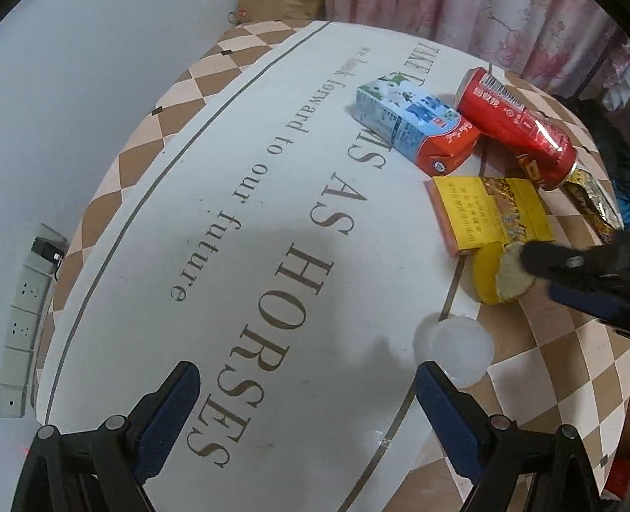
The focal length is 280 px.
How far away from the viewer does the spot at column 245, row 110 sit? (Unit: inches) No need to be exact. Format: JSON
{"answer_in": 8}
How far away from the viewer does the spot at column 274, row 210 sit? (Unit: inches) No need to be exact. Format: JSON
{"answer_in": 7}
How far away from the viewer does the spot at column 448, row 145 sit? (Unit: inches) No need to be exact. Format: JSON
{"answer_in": 6}
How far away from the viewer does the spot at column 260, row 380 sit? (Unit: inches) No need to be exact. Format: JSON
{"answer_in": 5}
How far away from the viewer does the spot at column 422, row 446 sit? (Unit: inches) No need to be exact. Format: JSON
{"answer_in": 5}
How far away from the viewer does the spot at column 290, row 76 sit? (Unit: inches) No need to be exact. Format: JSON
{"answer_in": 9}
